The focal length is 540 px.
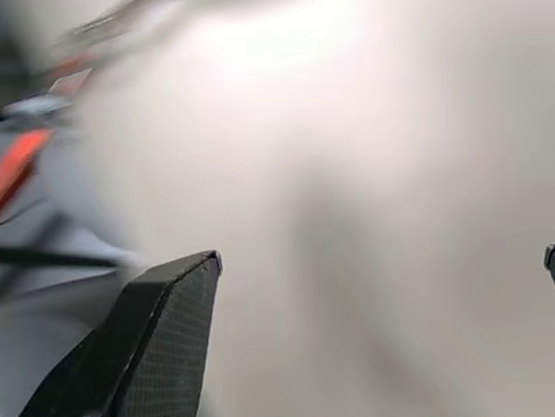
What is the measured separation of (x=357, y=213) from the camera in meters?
0.164

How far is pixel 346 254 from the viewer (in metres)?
0.163

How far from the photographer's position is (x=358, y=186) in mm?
166

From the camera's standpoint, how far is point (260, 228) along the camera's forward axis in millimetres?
170

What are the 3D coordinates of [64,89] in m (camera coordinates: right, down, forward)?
(-0.073, -0.041, 0.194)

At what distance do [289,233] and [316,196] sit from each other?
0.014 metres

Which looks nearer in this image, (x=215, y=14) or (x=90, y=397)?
(x=90, y=397)

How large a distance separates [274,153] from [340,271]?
0.142 feet

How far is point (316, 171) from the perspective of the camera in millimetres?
169

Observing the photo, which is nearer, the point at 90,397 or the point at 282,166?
the point at 90,397

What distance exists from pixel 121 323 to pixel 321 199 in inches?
4.03

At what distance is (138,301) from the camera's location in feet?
0.250

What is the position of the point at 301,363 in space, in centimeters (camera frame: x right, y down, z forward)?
(0.7, 4.6, 16.0)

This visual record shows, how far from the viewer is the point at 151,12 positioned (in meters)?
0.187

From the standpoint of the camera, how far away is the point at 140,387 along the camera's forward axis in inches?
2.60

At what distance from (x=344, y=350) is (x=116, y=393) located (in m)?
0.105

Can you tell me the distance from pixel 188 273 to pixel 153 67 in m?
0.117

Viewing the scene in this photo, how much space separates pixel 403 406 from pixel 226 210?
80 millimetres

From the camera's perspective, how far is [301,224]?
16.7cm

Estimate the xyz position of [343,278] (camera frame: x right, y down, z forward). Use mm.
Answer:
(20, 21, 161)
